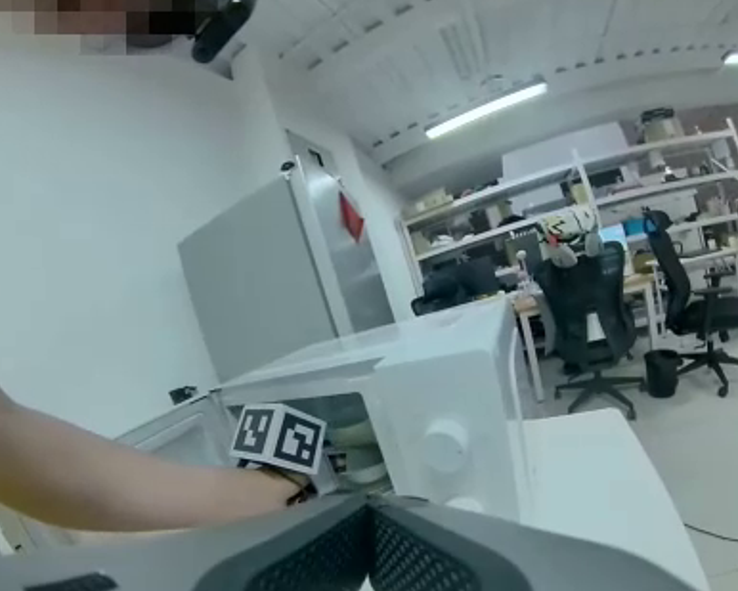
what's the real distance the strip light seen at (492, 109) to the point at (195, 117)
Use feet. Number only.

7.9

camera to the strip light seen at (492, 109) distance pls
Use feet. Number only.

8.0

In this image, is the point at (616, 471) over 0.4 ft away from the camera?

yes

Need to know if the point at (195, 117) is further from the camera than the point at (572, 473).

yes

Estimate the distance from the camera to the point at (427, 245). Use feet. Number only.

11.4

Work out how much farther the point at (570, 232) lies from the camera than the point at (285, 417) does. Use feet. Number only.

3.4

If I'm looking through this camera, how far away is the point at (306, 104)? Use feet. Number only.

6.2

